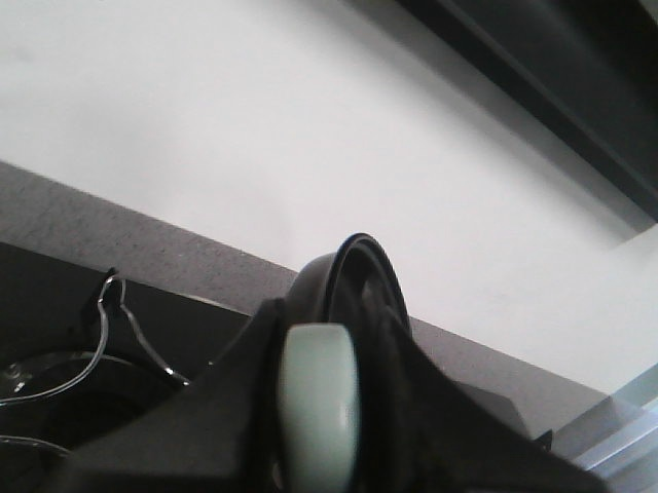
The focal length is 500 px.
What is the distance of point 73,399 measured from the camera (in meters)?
0.30

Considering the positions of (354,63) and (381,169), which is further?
(381,169)

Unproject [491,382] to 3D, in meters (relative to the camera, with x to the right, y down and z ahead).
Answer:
(0.241, 0.236, 0.754)

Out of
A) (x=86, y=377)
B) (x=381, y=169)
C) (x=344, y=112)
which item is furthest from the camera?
(x=381, y=169)

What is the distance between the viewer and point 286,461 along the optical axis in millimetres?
86

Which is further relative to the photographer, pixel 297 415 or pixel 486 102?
pixel 486 102

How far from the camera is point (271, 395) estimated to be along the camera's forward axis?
0.299 feet

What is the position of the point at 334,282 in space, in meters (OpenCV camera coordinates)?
(0.002, 0.021, 0.178)

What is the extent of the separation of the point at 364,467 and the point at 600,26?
45.8cm

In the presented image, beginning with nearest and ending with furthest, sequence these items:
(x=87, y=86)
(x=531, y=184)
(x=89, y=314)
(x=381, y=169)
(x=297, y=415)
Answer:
(x=297, y=415)
(x=89, y=314)
(x=87, y=86)
(x=381, y=169)
(x=531, y=184)

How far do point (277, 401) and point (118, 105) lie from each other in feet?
1.36

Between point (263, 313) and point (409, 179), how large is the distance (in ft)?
1.54

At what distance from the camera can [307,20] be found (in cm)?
42.8

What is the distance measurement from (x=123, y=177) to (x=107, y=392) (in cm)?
23.3

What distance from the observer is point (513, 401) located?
75.7 centimetres

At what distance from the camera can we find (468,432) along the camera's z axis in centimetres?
7.0

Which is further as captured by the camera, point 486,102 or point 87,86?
point 486,102

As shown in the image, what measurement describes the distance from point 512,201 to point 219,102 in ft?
1.23

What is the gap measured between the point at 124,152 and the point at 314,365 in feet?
1.42

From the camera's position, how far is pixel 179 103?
450 millimetres

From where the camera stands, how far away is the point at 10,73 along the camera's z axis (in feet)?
1.33

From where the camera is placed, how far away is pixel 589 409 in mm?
939

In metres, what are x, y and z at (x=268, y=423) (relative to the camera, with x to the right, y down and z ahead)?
(-0.010, 0.034, 0.086)
